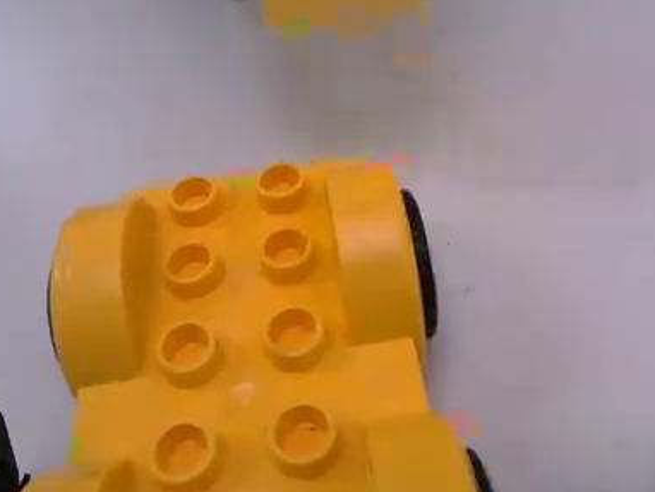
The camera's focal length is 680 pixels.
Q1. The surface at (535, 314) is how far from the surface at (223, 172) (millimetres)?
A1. Estimated: 79 mm.

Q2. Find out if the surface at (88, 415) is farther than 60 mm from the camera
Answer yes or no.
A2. Yes.

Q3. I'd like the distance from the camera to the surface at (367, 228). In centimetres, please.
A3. Roughly 10.4 cm from the viewpoint.

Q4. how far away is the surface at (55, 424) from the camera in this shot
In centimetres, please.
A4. Around 12.4 cm.

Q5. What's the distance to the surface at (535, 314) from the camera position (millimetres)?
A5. Around 127 mm.

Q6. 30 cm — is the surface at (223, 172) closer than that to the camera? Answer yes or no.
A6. Yes.

